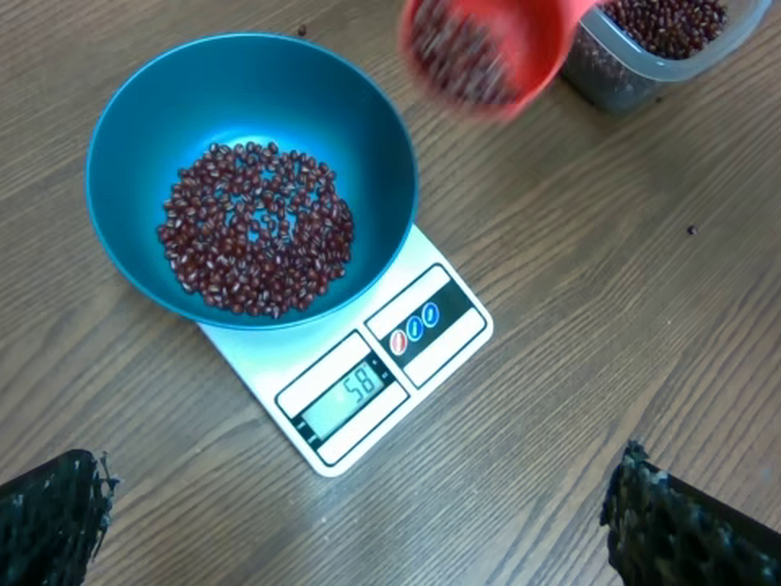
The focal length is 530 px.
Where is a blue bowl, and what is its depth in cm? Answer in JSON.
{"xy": [246, 87], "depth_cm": 31.4}
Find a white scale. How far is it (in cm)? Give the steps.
Location: (339, 373)
Opposite edges: (264, 405), (444, 261)
Size in the image = √((444 - 264)² + (405 - 261)²) = 231 px
Physical size ≈ 15.0 cm
Depth = focal length × physical size / size in the image = 530 × 15.0 / 231 = 34.4 cm
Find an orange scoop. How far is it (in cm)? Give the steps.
Location: (527, 26)
Opposite edges: (405, 60), (563, 60)
Size in the image = 563 - 405 = 158 px
Physical size ≈ 5.9 cm
Depth = focal length × physical size / size in the image = 530 × 5.9 / 158 = 19.8 cm
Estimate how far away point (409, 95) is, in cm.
41.6
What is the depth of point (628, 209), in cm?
41.5
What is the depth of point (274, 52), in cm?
29.7
